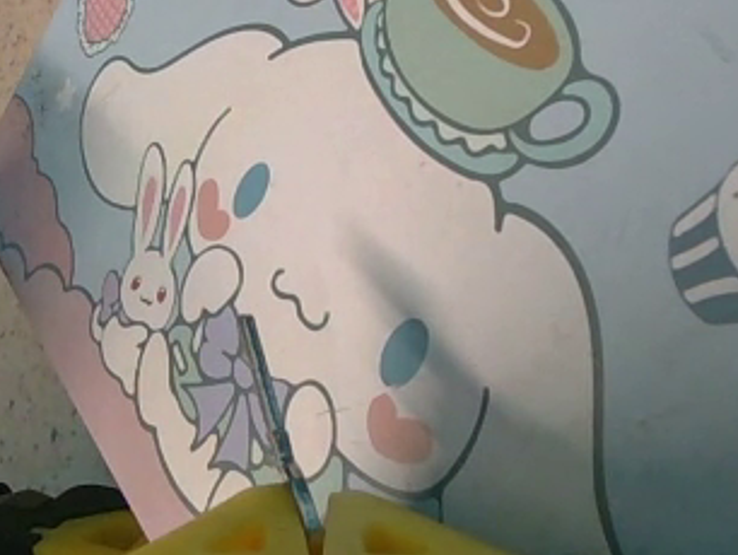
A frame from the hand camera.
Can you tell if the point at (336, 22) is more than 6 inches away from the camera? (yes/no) No
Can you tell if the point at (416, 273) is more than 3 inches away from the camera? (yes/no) Yes
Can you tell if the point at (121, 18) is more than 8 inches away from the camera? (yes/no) No
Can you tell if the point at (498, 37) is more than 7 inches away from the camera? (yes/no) No
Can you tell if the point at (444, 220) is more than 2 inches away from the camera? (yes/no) Yes
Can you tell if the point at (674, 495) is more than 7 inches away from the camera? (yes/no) No
